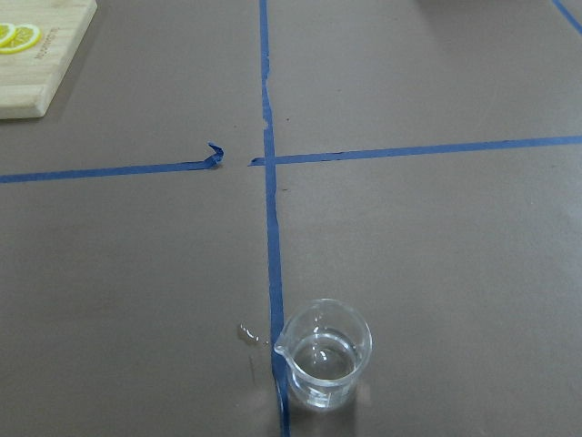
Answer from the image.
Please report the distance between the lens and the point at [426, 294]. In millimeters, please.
315 mm
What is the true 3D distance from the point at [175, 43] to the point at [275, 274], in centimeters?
36 cm
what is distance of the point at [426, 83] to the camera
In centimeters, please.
47 cm
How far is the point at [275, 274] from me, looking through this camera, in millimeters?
328 mm
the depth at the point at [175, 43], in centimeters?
53 cm
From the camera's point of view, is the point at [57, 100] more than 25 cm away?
yes
